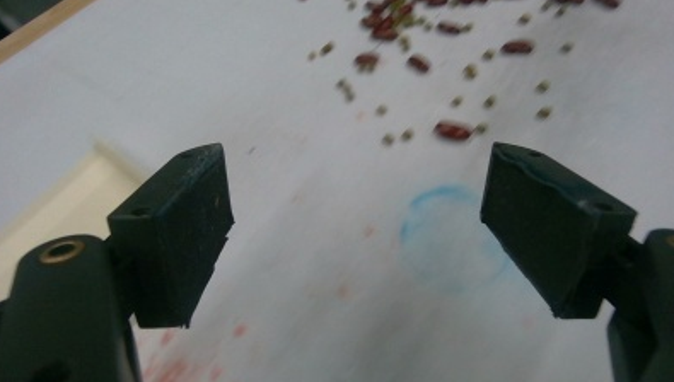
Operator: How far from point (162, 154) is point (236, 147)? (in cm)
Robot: Approximately 4.7 cm.
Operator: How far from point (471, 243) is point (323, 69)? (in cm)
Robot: Approximately 14.2 cm.
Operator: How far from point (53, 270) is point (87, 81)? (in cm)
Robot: Approximately 26.9 cm.
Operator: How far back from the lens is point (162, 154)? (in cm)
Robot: Approximately 21.9 cm.
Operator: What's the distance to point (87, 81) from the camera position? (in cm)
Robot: Approximately 27.7 cm.
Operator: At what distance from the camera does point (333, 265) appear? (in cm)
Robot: Approximately 16.2 cm.
